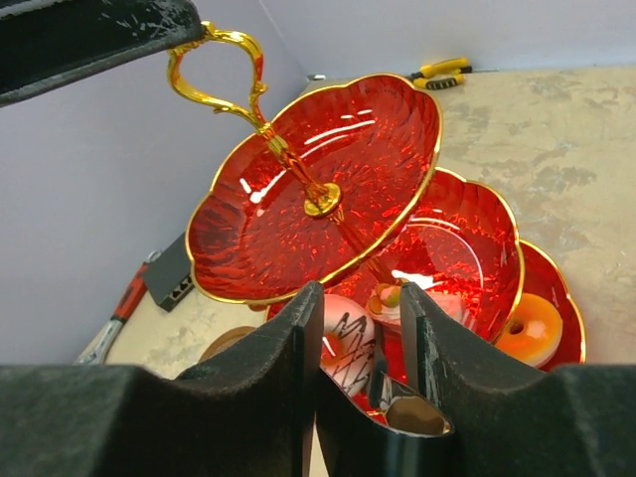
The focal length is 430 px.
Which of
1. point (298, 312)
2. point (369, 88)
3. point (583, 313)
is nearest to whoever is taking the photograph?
point (298, 312)

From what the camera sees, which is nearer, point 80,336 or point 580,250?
point 580,250

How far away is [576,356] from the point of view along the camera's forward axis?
0.305 meters

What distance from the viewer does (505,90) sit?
0.573 metres

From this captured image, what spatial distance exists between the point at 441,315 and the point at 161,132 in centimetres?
74.9

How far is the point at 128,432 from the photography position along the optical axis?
34mm

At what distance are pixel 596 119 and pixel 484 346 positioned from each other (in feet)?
1.627

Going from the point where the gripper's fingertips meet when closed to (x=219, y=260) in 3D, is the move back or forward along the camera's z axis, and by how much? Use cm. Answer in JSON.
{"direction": "forward", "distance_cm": 9.8}

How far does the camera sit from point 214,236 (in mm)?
262

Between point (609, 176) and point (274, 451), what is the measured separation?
0.467 metres

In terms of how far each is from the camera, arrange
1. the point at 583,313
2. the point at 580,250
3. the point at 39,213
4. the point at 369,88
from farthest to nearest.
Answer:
the point at 39,213, the point at 580,250, the point at 583,313, the point at 369,88

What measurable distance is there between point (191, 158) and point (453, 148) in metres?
0.476

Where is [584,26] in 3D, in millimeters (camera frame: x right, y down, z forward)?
(341, -273, 517)

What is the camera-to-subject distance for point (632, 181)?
392 mm

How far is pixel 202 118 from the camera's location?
2.651ft

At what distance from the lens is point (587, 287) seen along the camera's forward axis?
35.5cm

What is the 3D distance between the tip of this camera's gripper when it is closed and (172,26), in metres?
0.121

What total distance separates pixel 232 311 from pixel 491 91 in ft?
1.538

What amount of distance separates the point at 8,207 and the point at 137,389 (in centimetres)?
75.0

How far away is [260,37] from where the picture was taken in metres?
0.852

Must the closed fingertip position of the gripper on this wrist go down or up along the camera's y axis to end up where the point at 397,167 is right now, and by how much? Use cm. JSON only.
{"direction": "up", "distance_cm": 5.5}

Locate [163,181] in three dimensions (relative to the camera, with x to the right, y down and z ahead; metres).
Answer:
(-0.265, -0.099, 0.783)

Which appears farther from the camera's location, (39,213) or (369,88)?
(39,213)

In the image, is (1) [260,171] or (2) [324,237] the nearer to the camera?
(2) [324,237]

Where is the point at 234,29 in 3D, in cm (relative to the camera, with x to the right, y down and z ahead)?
(-15.1, -38.3, 81.5)

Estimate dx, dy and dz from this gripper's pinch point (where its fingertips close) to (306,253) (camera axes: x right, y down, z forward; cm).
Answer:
(-2.1, -1.0, 8.1)

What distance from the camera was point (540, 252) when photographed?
1.218 ft
